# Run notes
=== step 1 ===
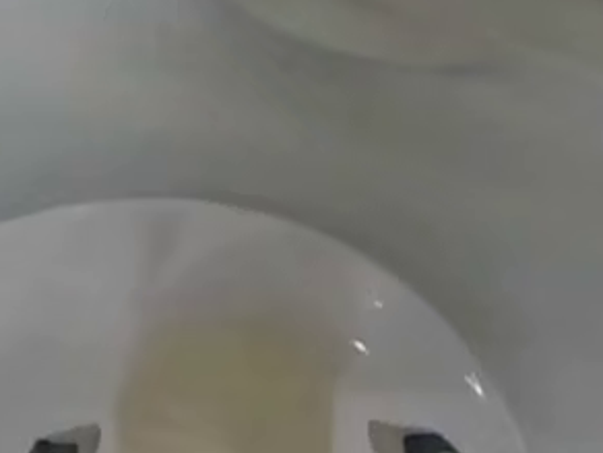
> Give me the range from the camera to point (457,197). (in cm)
approx. 29.4 centimeters
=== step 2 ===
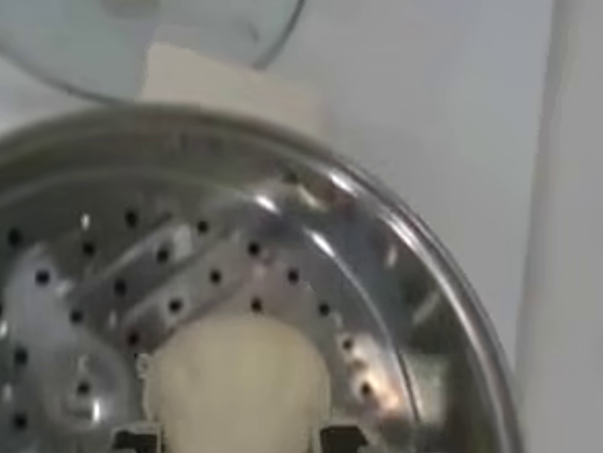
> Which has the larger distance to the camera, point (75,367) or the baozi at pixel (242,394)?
point (75,367)
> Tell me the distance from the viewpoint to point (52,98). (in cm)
approx. 45.7 centimeters
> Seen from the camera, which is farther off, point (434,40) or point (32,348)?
point (434,40)
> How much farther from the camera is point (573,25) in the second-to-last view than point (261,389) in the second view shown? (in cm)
8.9 centimeters
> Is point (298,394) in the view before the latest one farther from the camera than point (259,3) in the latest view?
nope
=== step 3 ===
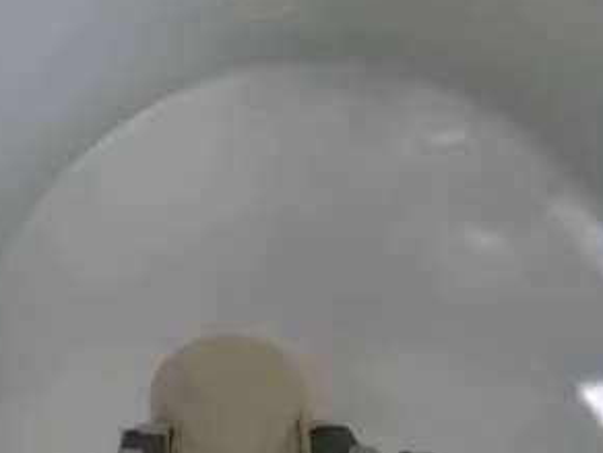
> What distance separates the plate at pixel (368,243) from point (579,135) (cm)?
approx. 11.9 centimeters
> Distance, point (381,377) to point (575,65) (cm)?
approx. 17.7 centimeters
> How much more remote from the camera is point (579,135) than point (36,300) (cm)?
approx. 7.2 centimeters
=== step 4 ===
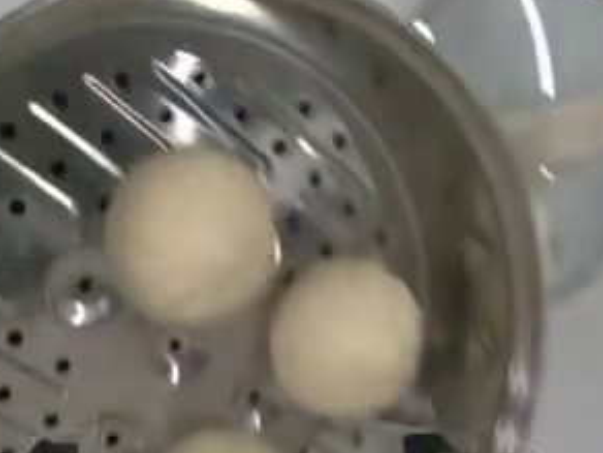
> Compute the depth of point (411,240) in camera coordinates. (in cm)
approx. 37.1 centimeters
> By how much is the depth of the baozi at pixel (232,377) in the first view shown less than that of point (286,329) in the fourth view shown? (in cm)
6.1 centimeters
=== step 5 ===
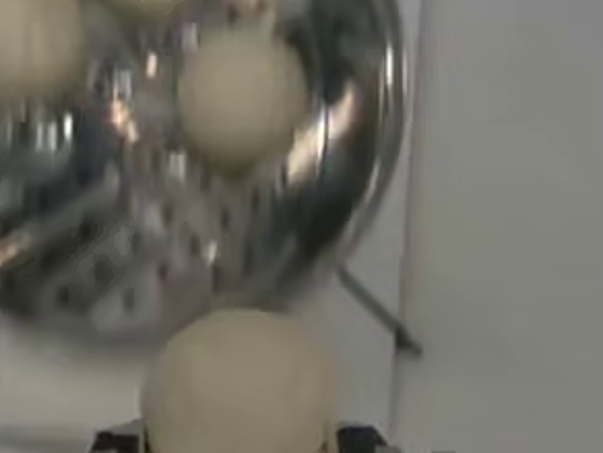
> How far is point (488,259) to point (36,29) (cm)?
approx. 44.5 centimeters
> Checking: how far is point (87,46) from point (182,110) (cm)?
approx. 6.3 centimeters
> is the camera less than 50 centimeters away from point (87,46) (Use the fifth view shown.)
yep
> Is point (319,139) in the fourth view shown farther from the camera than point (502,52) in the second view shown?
nope
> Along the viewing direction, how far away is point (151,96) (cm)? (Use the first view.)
approx. 25.3 centimeters
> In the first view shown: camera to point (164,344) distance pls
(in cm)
approx. 24.3 centimeters
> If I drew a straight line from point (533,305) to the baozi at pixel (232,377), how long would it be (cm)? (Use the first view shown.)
approx. 13.6 centimeters
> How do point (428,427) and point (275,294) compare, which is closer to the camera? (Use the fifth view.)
point (275,294)
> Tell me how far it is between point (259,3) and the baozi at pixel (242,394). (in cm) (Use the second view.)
approx. 37.7 centimeters
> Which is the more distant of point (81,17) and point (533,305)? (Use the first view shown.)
point (533,305)
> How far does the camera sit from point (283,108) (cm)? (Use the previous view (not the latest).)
approx. 32.6 centimeters
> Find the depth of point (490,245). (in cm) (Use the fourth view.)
approx. 32.6 centimeters
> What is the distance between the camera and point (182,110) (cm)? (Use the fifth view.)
approx. 37.5 centimeters
